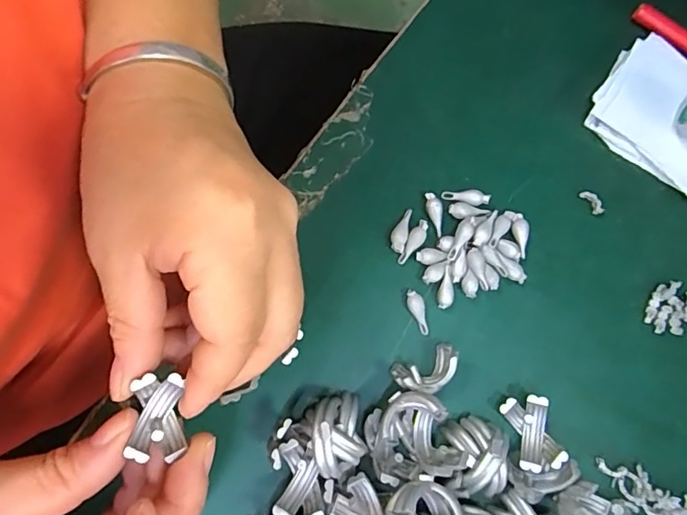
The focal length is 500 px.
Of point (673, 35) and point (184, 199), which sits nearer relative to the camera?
point (184, 199)

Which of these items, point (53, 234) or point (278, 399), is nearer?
point (53, 234)

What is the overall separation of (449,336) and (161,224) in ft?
0.471

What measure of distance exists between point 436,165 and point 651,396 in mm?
150

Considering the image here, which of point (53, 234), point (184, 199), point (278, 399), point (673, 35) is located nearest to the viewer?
point (184, 199)

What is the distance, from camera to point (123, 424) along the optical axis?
172mm

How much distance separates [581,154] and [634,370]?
4.32 inches

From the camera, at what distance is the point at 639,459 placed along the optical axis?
0.745 feet

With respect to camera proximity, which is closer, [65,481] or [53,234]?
[65,481]

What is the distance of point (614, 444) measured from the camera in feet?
0.748

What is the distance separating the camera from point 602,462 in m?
0.224

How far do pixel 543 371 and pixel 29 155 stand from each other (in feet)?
0.757

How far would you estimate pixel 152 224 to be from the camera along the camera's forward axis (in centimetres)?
15.0

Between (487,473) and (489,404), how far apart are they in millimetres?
32

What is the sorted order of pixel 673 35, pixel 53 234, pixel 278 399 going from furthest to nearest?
pixel 673 35, pixel 278 399, pixel 53 234

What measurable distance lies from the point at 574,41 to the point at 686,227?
0.114 meters

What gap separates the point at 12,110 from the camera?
0.160m

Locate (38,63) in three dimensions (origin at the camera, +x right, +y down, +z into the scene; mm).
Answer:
(-99, -63, 161)

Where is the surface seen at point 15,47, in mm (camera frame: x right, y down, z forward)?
(-101, -65, 153)

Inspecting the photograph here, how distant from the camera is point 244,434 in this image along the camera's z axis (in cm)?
22.3

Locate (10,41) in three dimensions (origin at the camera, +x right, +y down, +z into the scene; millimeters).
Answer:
(-102, -66, 152)

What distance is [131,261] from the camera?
0.160m

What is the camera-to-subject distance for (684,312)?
238 millimetres
